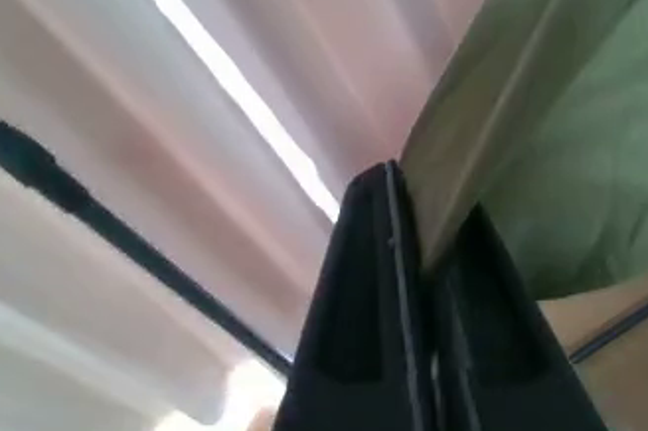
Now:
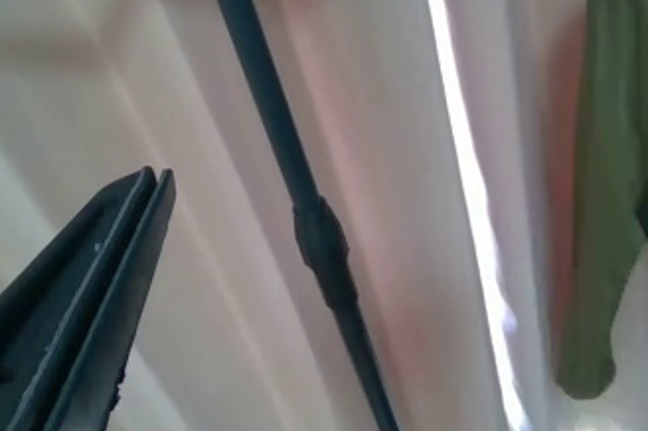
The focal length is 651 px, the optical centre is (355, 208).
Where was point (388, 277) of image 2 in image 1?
[188, 158]
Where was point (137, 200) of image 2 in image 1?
on the gripper
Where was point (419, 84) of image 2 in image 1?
out of view
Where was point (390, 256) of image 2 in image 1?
[179, 138]
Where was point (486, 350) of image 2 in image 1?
[307, 196]
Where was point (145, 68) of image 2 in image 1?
out of view
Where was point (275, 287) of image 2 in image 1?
hidden
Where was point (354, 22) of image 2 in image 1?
out of view
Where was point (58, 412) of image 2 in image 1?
on the gripper
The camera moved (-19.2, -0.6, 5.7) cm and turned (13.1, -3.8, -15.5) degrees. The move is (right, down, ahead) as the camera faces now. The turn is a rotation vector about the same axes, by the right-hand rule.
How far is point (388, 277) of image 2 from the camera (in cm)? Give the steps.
In image 1: (188, 158)
Lens distortion: small
With the camera's turn undone = (188, 158) rotated by (-13.1, 3.8, 15.5) degrees = (232, 269)
Parallax in x = 232 - 388 = -156 px
Pixels from centre = 232 - 355 = -123 px
Depth = (focal length × move right - pixels from centre × move ahead) / parallax = (651 × (-19.2) - (-123) × 5.7) / (-156) = (-12499.2 - (-701.1)) / (-156) = -11798.1 / (-156) = 75.6 cm
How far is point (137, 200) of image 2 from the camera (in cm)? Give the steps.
In image 1: it moves with the camera, so can't triangulate
Depth ≈ 14.7 cm
